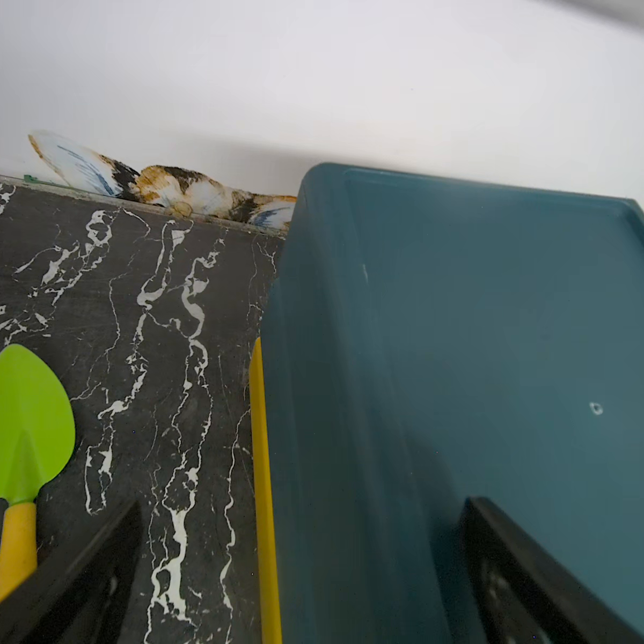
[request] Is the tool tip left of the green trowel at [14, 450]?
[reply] No.
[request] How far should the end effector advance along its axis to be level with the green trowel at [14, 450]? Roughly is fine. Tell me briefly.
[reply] Close to 126 mm.
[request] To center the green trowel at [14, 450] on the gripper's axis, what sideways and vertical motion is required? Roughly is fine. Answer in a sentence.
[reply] It's 205 mm to the left and 109 mm down.
